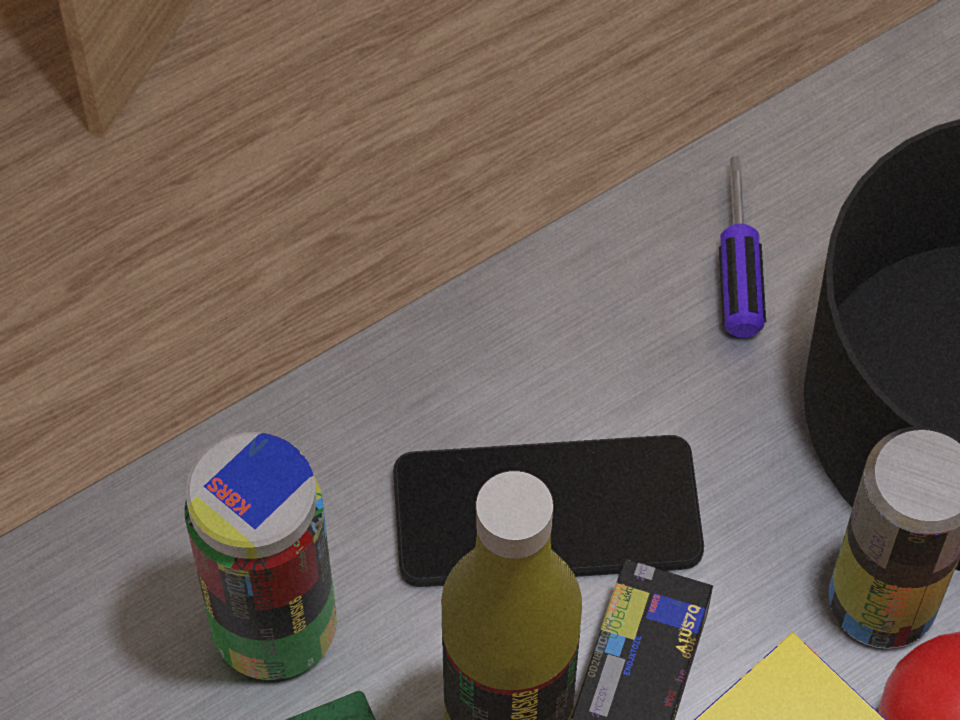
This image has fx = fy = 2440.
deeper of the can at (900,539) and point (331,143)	point (331,143)
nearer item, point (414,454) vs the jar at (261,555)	the jar at (261,555)
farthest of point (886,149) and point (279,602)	point (886,149)
